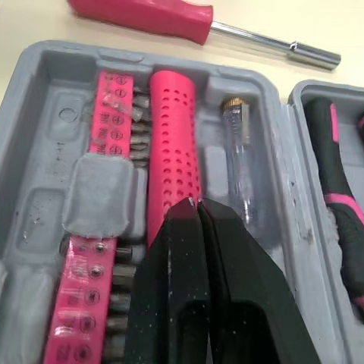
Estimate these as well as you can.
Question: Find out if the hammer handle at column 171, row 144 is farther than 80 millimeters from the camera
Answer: Yes.

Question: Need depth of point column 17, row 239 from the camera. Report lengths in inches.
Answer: 4.0

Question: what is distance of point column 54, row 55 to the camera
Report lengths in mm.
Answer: 131

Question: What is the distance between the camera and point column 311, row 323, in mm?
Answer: 97

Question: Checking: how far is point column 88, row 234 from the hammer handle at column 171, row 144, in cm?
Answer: 4.9

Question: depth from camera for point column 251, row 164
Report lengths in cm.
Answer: 13.2

